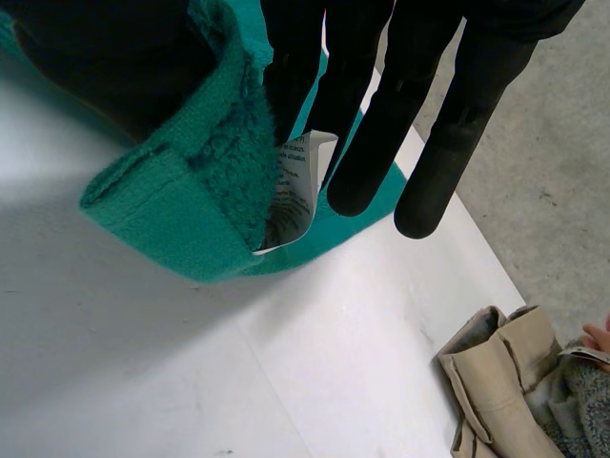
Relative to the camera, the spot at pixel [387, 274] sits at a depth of 11 in.
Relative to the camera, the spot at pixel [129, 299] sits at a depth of 5 in.
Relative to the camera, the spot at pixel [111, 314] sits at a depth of 5 in.
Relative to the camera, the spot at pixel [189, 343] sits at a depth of 6 in.
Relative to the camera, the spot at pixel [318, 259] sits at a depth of 9 in.
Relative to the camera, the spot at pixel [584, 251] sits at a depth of 22 in.
